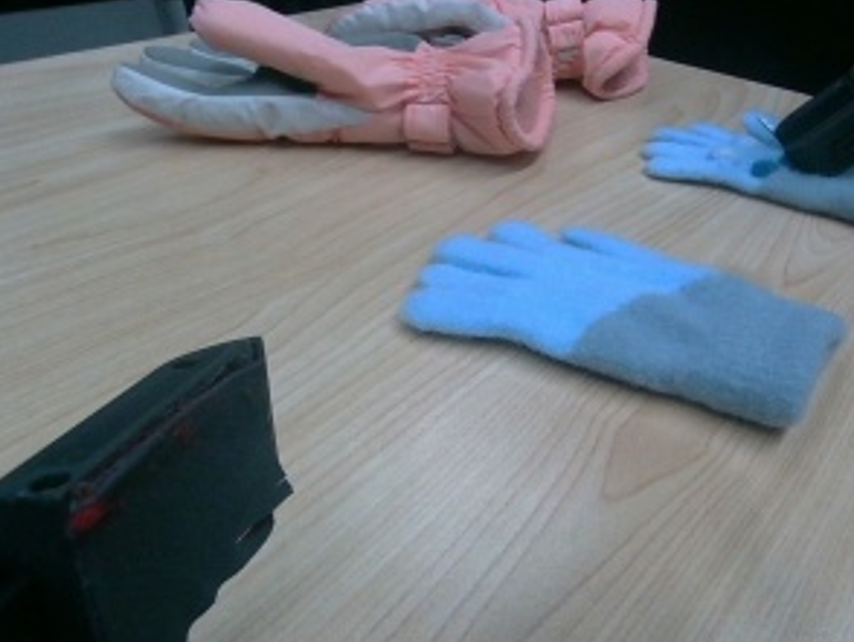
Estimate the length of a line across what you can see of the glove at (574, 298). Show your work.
Real size ~ 13.1 cm
Edges: (435, 260), (824, 367)
Size in pixels = sqrt((824 - 435)**2 + (367 - 260)**2) = 403 px
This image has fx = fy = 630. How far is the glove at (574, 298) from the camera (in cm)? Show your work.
Depth = focal length * real size / size in pixels = 630 * 13.1 / 403 = 20.5 cm
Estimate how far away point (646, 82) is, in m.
0.41
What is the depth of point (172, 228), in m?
0.25
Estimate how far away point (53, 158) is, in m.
0.29
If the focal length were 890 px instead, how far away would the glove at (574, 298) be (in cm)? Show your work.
Depth = focal length * real size / size in pixels = 890 * 13.1 / 403 = 28.9 cm
